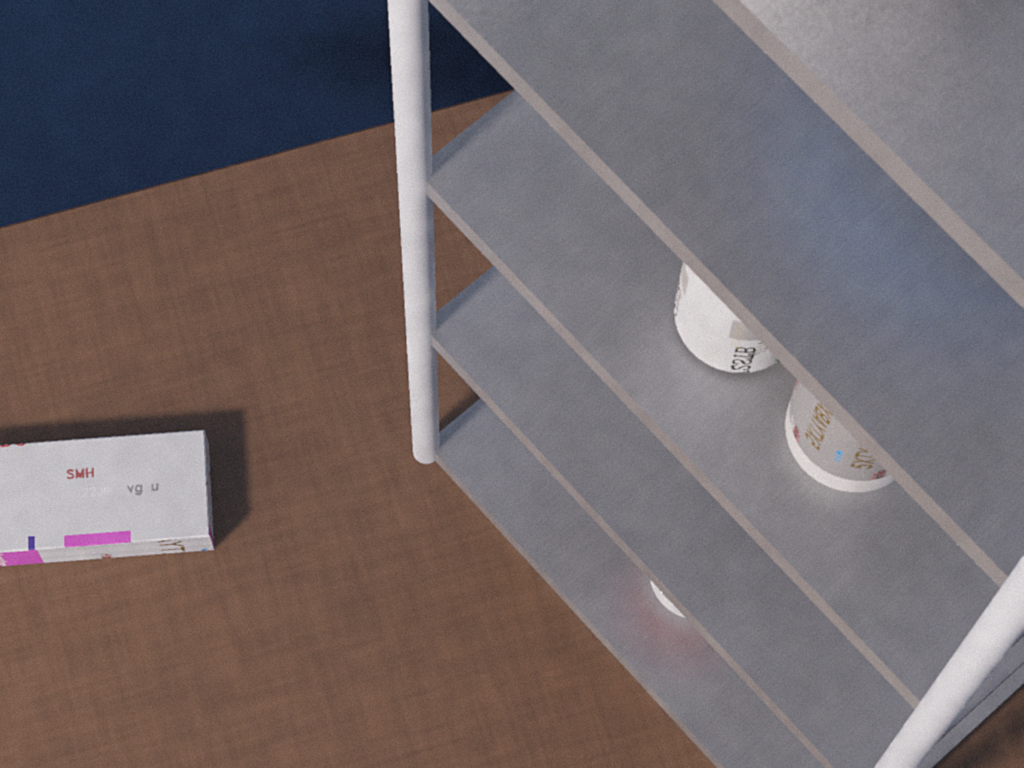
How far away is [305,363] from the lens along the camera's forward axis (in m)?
1.51

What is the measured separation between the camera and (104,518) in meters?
1.45

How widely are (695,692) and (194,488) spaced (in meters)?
0.29

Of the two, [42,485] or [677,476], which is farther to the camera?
[42,485]

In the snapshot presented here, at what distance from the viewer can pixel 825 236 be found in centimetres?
93.5

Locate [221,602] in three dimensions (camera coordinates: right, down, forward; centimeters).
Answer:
(-15.7, 11.8, 146.6)

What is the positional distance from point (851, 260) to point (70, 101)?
1165 millimetres

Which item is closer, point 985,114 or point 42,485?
point 985,114

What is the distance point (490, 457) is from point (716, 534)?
23.2cm

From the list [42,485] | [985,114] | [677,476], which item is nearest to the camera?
[985,114]

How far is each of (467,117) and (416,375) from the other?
254mm

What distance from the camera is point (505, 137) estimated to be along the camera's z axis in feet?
3.76

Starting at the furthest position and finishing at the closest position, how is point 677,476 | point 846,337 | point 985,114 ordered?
1. point 677,476
2. point 846,337
3. point 985,114

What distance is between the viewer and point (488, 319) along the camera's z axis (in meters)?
1.31

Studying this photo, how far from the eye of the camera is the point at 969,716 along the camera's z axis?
4.717 feet

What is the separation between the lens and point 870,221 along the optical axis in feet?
3.07

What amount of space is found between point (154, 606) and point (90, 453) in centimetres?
9.0

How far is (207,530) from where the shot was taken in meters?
1.45

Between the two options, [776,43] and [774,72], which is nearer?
[776,43]

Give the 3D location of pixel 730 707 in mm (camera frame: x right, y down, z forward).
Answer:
(116, 172, 1437)

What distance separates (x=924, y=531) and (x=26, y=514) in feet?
1.83

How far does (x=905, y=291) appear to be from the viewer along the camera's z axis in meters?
0.93

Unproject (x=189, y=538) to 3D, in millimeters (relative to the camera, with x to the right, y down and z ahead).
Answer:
(-173, 83, 1451)
